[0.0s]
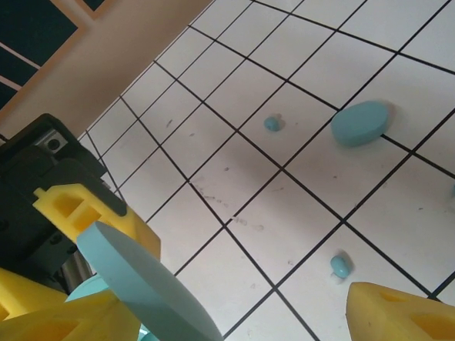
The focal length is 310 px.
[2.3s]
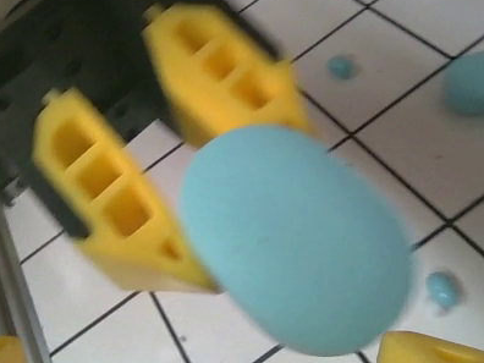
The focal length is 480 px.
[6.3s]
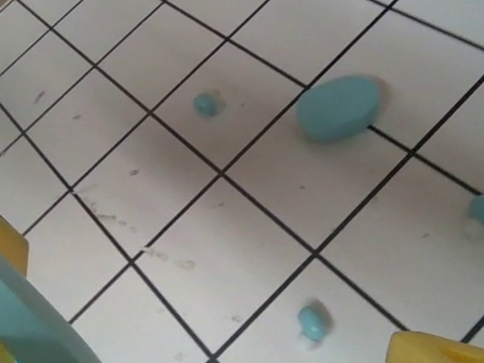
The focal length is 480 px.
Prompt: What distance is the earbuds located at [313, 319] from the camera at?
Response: around 303 millimeters

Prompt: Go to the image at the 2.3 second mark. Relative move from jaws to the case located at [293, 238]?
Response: right by 19 millimeters, up by 18 millimeters, forward by 15 millimeters

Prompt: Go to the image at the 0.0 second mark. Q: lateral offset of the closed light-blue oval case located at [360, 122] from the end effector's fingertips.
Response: right by 131 millimeters

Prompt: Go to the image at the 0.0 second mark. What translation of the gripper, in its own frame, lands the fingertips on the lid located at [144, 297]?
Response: left by 24 millimeters, up by 16 millimeters, back by 15 millimeters

